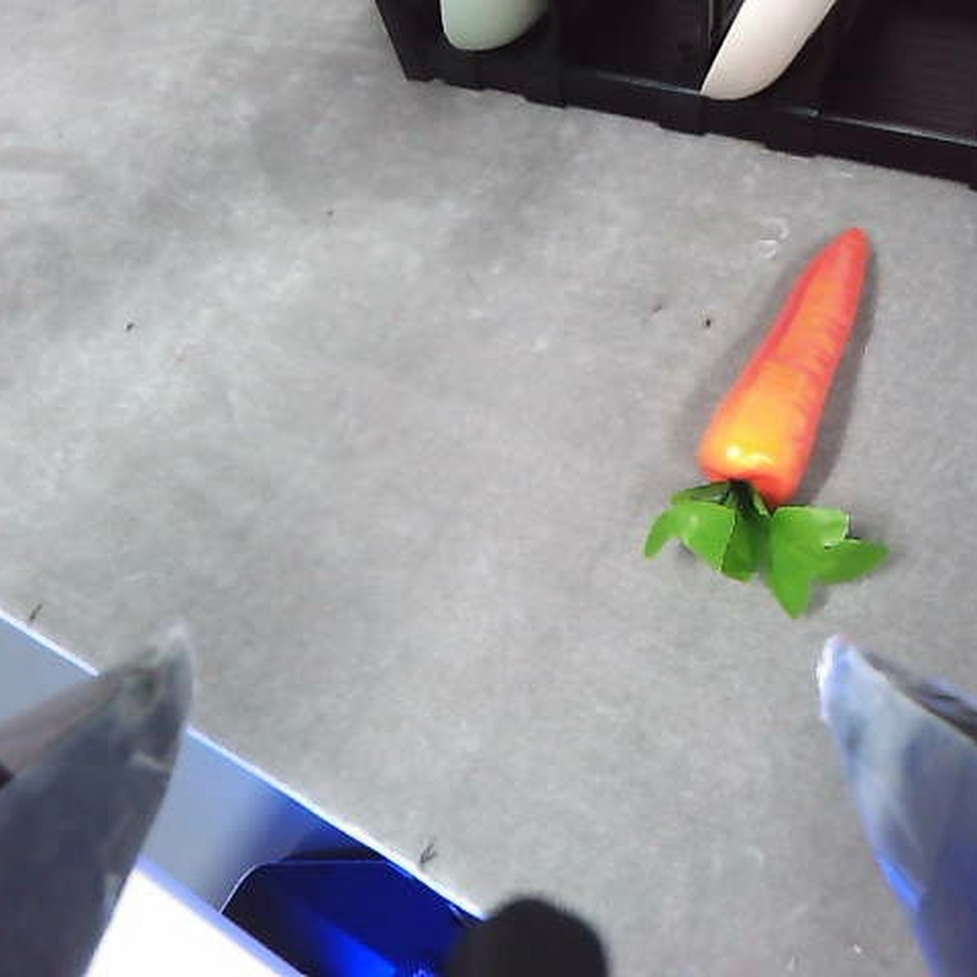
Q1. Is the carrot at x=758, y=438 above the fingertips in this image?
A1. Yes.

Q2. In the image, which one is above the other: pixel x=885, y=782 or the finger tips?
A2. The finger tips.

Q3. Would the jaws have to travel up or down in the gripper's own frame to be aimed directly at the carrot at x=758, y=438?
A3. Down.

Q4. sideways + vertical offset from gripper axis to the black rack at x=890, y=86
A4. Right 7.0 inches, up 3.6 inches.

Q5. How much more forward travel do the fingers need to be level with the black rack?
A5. 14.0 inches.

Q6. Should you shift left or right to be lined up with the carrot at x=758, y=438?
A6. Right.

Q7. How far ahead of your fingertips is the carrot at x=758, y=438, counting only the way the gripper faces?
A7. 8.1 inches.

